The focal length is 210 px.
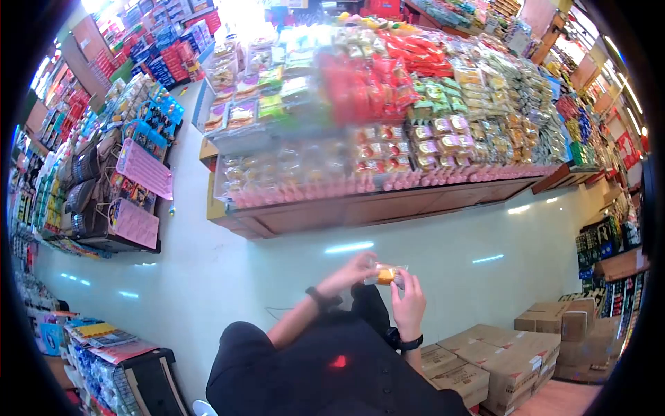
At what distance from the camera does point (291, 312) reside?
1.405ft

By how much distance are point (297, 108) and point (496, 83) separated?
1021 mm

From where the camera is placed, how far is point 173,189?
1.62 m

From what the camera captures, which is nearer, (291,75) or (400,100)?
(291,75)

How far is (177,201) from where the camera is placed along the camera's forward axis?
5.421 feet

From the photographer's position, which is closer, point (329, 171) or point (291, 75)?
point (291, 75)

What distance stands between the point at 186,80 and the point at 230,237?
8.089ft

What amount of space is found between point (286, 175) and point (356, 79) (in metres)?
0.49

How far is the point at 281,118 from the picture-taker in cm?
76.3

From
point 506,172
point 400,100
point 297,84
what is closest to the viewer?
point 297,84

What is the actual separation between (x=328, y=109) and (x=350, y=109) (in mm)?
98

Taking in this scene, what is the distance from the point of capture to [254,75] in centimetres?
76.0

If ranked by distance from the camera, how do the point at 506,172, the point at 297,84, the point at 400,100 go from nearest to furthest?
the point at 297,84 → the point at 400,100 → the point at 506,172

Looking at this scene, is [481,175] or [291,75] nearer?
[291,75]

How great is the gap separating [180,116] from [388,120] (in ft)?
7.51

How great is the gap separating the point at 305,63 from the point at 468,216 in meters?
1.82

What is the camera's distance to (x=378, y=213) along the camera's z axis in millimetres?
1416

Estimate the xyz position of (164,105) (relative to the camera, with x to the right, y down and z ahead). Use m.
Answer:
(-1.701, -1.044, 1.453)

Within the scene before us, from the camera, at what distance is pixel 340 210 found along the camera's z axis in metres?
1.22

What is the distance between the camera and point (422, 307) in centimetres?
41.7

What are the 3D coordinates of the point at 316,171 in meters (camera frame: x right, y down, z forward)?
(-0.068, -0.155, 0.876)

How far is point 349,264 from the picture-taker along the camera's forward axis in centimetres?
44.5

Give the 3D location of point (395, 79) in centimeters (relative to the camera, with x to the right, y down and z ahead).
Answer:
(26.1, -53.7, 74.5)
